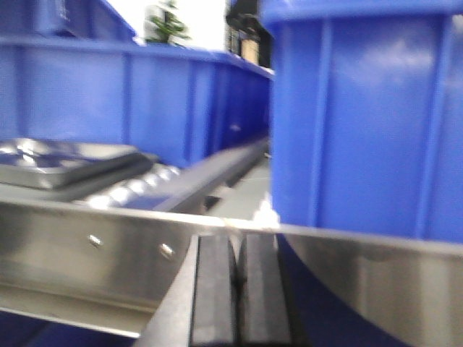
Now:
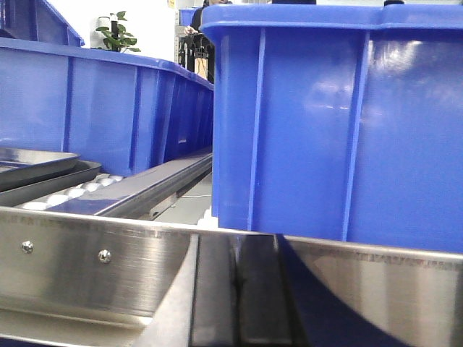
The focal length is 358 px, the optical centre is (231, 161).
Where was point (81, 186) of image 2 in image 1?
[140, 177]
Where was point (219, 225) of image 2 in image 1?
[280, 224]
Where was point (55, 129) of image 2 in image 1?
[115, 123]
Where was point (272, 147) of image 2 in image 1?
[336, 141]
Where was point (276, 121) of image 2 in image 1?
[341, 113]
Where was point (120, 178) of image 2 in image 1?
[176, 169]
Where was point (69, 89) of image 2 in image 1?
[126, 84]
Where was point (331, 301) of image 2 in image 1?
on the gripper
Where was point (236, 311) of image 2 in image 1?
on the gripper
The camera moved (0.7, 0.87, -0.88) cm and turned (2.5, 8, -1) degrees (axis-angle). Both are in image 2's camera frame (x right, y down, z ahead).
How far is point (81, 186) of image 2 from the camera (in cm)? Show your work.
In image 1: (140, 177)
Lens distortion: small
With the camera's turn undone = (140, 177) rotated by (-2.5, -8, 1) degrees = (84, 192)
Disparity in y = 192 - 186 = 6 px, too small to triangulate
Depth: about 47.1 cm
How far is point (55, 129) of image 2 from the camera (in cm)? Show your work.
In image 1: (115, 123)
Lens distortion: small
With the camera's turn undone = (115, 123) rotated by (-2.5, -8, 1) degrees = (58, 134)
Disparity in y = 134 - 129 = 5 px, too small to triangulate
Depth: about 53.5 cm
